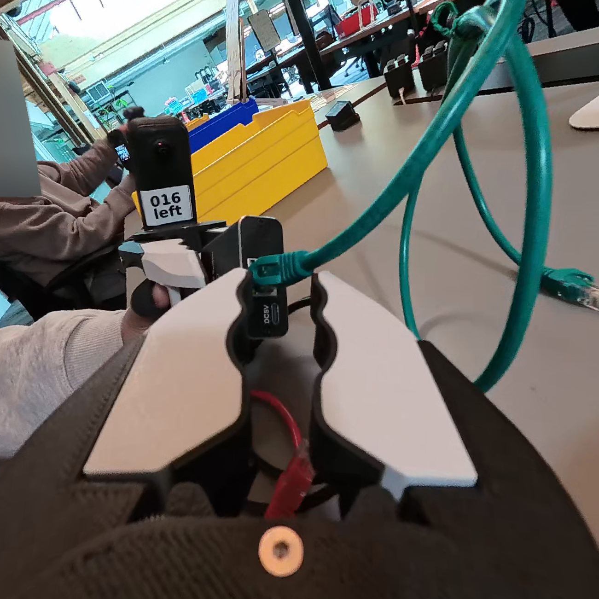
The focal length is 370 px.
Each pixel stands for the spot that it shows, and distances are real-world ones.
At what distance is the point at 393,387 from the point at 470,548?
0.032 metres

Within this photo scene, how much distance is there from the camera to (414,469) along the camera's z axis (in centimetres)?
6.7

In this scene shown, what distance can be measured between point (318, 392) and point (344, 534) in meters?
0.031

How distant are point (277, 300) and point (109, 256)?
108.1cm

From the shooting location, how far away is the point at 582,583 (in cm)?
5.4

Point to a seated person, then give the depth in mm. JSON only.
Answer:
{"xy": [33, 217], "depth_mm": 956}

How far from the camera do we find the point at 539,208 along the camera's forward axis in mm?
99

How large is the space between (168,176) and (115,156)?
3.816 feet

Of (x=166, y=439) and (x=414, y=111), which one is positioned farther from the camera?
(x=414, y=111)

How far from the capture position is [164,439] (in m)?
0.068

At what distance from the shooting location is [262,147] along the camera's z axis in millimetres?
515

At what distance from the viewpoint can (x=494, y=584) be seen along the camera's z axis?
0.163 feet

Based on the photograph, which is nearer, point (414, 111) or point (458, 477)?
point (458, 477)

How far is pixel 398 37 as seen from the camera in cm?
228.8

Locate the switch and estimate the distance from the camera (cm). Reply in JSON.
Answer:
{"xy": [263, 238], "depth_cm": 16.2}

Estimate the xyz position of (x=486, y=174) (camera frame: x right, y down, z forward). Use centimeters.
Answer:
(17.6, -12.0, 36.3)

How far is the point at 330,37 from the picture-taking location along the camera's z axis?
3.745m

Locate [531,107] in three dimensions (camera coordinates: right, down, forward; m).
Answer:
(0.058, -0.049, 0.096)
